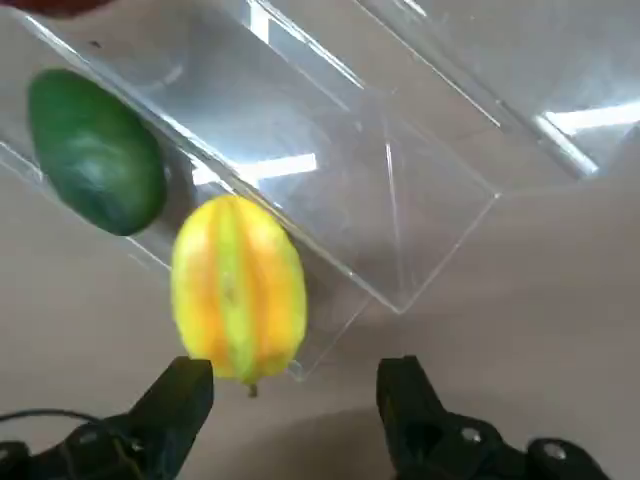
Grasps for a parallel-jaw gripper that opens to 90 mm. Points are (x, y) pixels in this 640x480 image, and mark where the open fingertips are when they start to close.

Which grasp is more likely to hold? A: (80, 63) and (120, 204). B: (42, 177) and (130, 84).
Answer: B

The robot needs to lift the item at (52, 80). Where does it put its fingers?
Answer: [[27, 158], [183, 117]]

